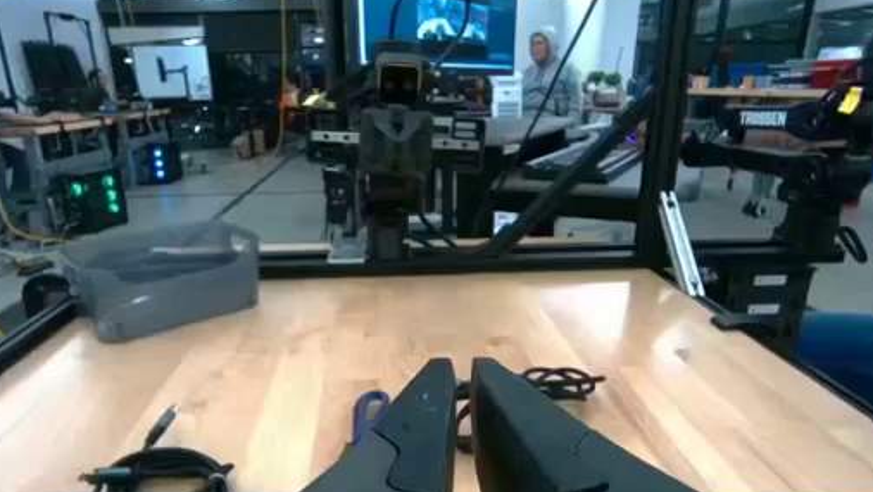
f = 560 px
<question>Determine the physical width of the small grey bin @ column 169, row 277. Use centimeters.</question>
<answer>18.4 centimeters</answer>
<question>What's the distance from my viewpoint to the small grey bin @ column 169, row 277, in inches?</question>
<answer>23.9 inches</answer>
